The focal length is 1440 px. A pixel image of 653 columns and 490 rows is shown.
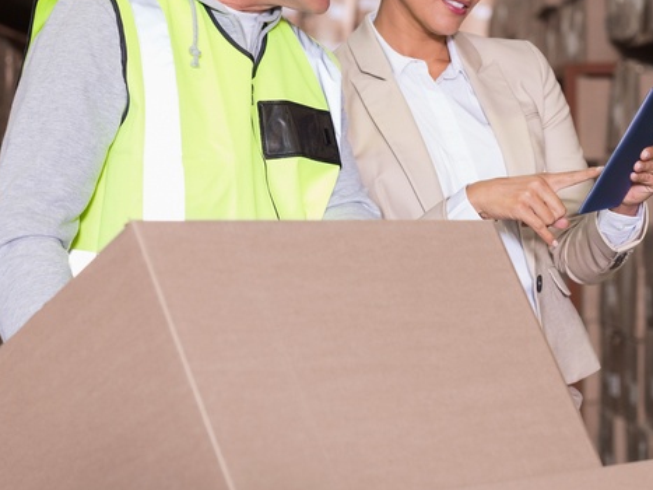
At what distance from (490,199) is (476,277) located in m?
0.68

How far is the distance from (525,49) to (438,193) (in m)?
0.41

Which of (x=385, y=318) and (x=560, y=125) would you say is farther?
(x=560, y=125)

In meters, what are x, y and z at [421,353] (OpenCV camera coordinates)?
(0.09, 0.10, 1.39)

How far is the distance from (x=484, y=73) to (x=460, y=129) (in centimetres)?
13

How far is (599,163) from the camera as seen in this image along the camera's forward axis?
560cm

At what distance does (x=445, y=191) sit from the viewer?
2.44 m

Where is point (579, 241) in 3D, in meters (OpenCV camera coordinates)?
(0.43, -0.01, 2.45)

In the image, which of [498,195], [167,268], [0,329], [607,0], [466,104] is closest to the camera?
[167,268]

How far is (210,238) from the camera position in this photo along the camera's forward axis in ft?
4.28

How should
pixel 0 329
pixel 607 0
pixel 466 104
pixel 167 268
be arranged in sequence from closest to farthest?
pixel 167 268, pixel 0 329, pixel 466 104, pixel 607 0

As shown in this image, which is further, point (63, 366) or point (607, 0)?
point (607, 0)

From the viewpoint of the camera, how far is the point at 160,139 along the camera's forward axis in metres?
1.68

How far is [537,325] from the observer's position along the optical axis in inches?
59.2

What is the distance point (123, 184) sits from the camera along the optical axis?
5.51 feet

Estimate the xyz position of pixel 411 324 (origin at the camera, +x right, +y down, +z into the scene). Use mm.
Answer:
(83, 76, 1395)

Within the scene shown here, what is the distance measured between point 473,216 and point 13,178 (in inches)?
32.5

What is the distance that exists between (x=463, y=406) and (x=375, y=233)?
19 centimetres

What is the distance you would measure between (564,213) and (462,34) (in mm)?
777

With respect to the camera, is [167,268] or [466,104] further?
[466,104]

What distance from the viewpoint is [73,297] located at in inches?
52.3

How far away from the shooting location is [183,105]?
1.70 metres

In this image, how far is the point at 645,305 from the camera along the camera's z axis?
4901 mm
